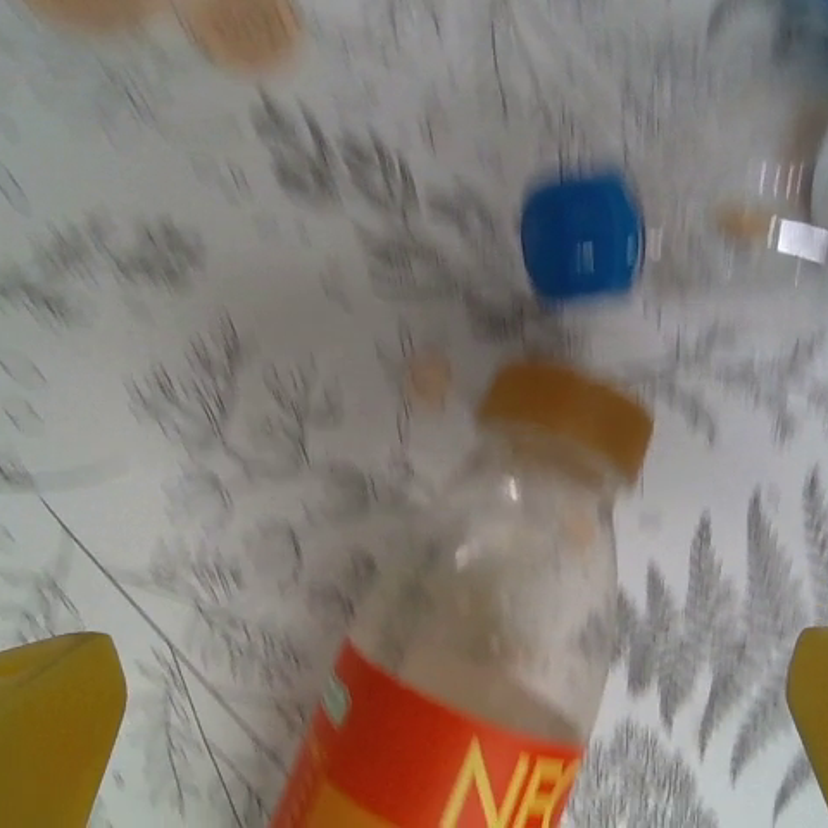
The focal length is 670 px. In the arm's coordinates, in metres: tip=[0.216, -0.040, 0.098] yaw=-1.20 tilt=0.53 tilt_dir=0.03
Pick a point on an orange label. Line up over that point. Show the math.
Orange label: pixel (388, 759)
Spot straight below the gripper: (391, 560)
Gap right in the image ≈ -0.004 m
Gap up in the image ≈ -0.039 m
Image right, in the arm's axes = (cos(yaw), sin(yaw)) = (cos(-1.20), sin(-1.20)) = (0.362, -0.932)
Image up, in the arm's axes = (-sin(yaw), cos(yaw)) = (0.932, 0.362)
Move = gap right * image right + gap up * image up = -0.004 * (0.362, -0.932) + (-0.039) * (0.932, 0.362) = (-0.038, -0.010) m
Goal = tip + move = (0.216, -0.040) + (-0.038, -0.010) = (0.178, -0.050) m
Length of the move = sqrt((-0.038)^2 + (-0.010)^2) = 0.039 m
Lined up before moving (within 0.02 m)? 0.039 >= 0.02, so no
